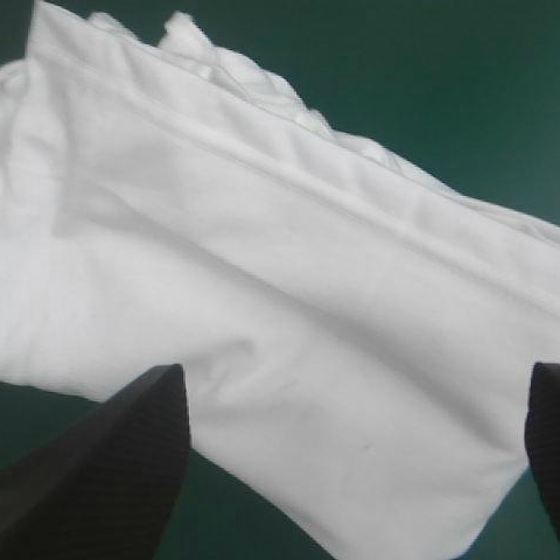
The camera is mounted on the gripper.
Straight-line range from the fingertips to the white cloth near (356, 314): 12cm.
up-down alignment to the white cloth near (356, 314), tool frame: Down by 4cm.
